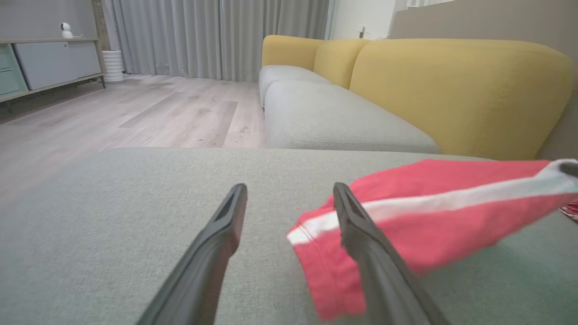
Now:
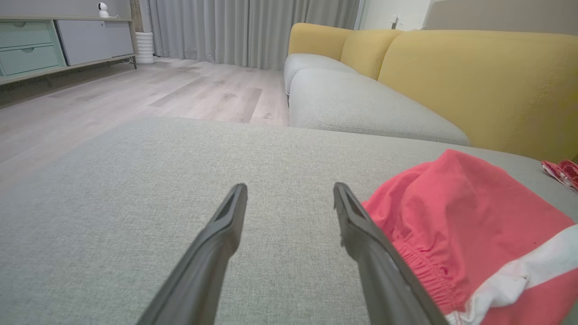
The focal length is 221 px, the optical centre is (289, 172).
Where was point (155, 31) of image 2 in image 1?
[124, 49]
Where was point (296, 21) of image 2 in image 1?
[268, 32]
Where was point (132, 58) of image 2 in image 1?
[100, 77]
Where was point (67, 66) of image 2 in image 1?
[29, 90]
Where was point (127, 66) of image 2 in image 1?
[95, 86]
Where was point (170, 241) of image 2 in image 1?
[124, 303]
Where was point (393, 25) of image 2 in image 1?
[361, 34]
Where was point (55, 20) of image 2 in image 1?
[13, 43]
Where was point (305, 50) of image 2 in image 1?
[278, 61]
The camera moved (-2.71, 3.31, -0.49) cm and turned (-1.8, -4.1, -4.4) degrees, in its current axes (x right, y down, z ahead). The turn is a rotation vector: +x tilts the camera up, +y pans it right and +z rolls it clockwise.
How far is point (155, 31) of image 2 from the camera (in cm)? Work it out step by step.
In image 1: (124, 49)
Lens distortion: too large to triangulate
Depth ≈ 322.7 cm
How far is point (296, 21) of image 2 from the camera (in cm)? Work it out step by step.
In image 1: (268, 32)
Lens distortion: small
Corrected for the turn = (268, 32) rotated by (1.8, 4.1, 4.4) degrees = (295, 22)
Disparity in x = 295 - 296 = -1 px, too small to triangulate
Depth ≈ 320.6 cm
